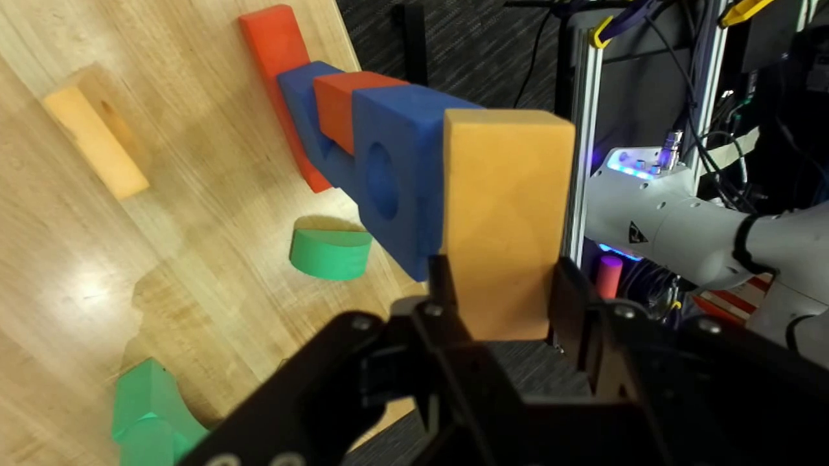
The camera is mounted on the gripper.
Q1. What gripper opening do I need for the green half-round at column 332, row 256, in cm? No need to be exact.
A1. 5 centimeters

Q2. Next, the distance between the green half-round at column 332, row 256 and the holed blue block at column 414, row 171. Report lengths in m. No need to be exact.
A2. 0.28 meters

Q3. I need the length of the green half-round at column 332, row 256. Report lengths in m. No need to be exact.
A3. 0.08 meters

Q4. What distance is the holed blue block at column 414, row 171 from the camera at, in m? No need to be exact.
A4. 0.20 meters

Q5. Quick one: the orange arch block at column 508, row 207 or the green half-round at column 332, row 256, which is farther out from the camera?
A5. the green half-round

